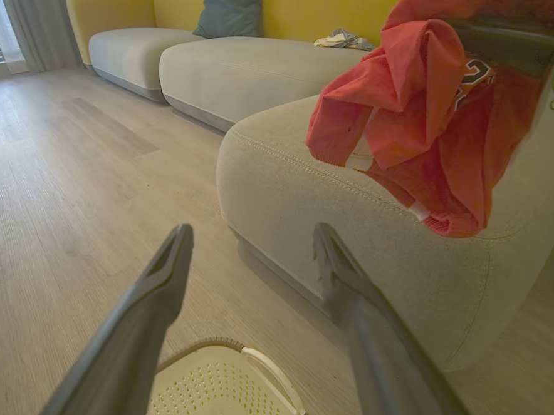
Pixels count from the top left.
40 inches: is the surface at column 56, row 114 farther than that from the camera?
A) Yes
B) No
A
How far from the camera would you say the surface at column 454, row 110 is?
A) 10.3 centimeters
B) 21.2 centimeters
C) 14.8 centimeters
B
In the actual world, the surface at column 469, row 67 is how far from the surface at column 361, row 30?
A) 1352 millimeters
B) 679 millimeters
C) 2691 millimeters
A
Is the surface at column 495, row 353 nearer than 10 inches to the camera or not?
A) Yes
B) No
B
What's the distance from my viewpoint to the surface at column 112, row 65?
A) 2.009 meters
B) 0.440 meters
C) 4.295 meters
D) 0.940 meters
A
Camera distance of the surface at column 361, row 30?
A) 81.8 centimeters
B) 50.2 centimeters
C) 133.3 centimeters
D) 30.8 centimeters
C
